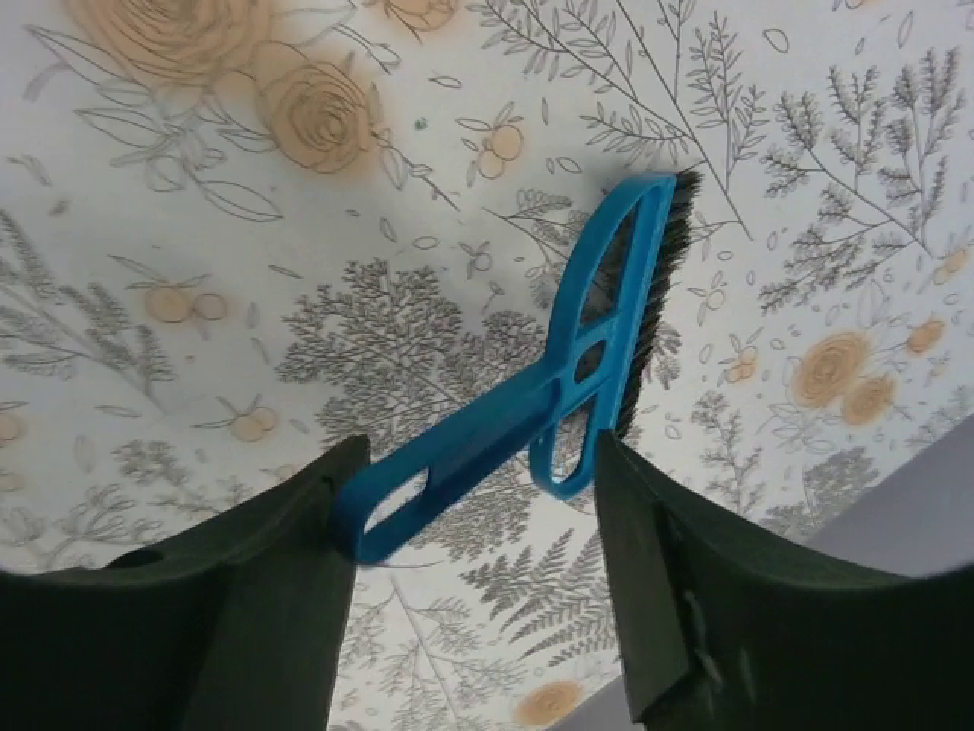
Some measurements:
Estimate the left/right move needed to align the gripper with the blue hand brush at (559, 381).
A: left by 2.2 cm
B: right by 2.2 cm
B
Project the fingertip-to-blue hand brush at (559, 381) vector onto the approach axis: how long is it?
2.6 cm
